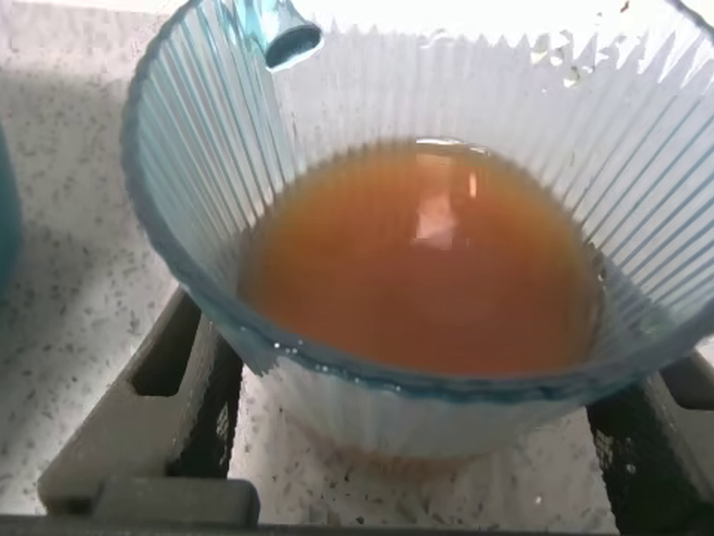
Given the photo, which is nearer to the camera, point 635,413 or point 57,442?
point 635,413

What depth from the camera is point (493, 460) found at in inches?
5.59

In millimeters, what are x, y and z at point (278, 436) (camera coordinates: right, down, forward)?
(-24, 51, 146)

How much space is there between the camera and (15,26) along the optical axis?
0.261 metres

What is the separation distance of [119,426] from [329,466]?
3.22 inches

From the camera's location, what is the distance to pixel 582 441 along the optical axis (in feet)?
0.474

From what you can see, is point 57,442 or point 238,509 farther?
point 57,442

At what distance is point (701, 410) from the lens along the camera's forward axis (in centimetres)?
7.8

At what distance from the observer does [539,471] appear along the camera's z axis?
0.459ft

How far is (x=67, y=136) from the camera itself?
21.6 centimetres

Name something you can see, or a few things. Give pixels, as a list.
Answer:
- liquid (421, 261)

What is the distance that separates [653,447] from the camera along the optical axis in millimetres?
77

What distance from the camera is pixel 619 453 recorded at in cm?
8.7

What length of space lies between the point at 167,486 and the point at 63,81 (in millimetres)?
242

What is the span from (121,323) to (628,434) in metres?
0.154

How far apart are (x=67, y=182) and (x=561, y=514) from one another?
0.713 ft

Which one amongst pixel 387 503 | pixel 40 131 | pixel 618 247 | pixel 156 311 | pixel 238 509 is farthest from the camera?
pixel 40 131

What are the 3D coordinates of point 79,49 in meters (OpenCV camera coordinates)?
(-0.142, -0.112, 0.250)
